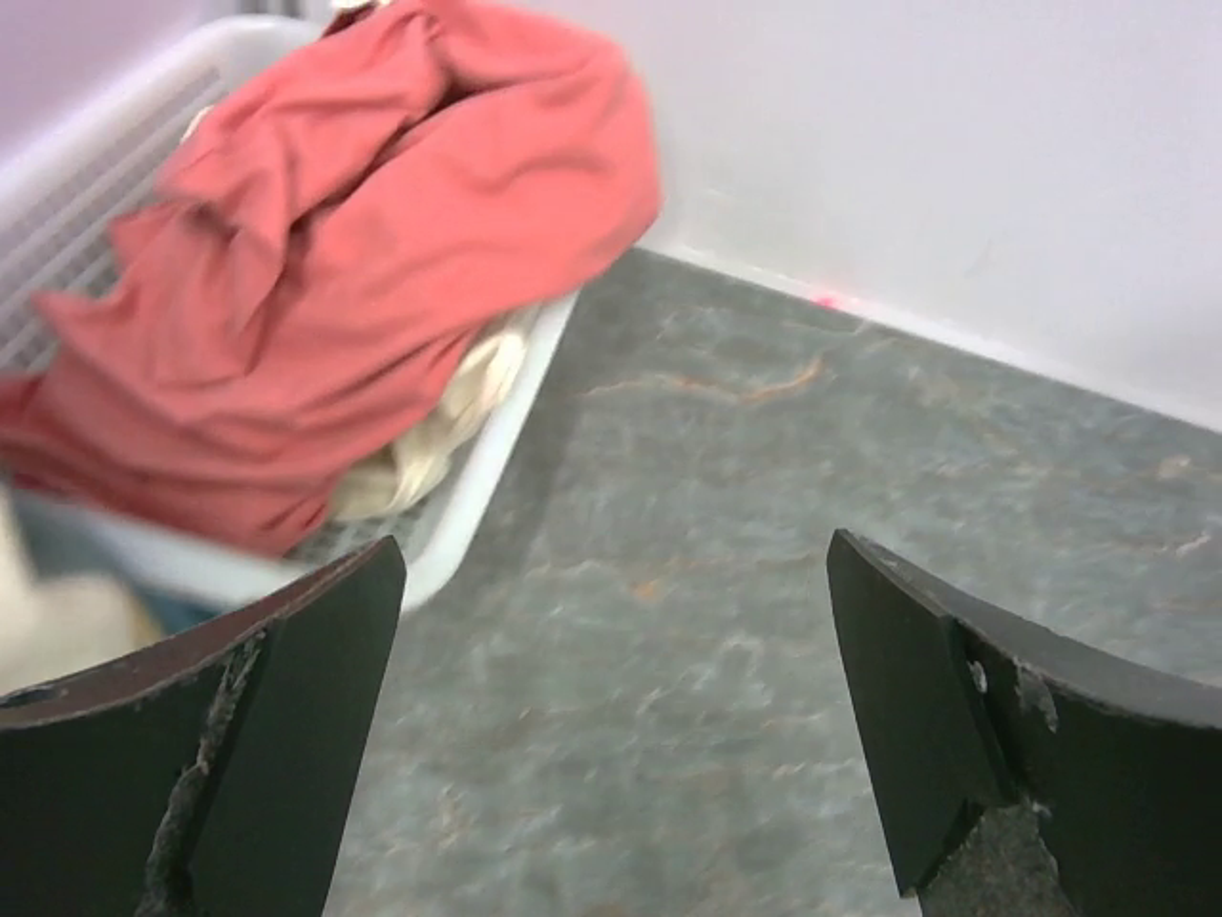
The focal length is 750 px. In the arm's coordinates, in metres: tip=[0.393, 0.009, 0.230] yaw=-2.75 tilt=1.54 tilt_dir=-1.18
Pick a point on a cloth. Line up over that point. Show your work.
Cloth: pixel (440, 167)
Where the gripper would land: (521, 815)
Offset right in the image ≈ -0.066 m
Offset up in the image ≈ 0.218 m
Image right, in the arm's axes = (cos(yaw), sin(yaw)) = (cos(-2.75), sin(-2.75)) = (-0.924, -0.382)
Image up, in the arm's axes = (-sin(yaw), cos(yaw)) = (0.382, -0.924)
Move = offset right × image right + offset up × image up = -0.066 × (-0.924, -0.382) + 0.218 × (0.382, -0.924) = (0.144, -0.176) m
Target = tip + move = (0.393, 0.009) + (0.144, -0.176) = (0.537, -0.167) m
Length of the move = √(0.144² + (-0.176)²) = 0.227 m
Lined up already (within 0.02 m)? 0.227 ≥ 0.02, so no
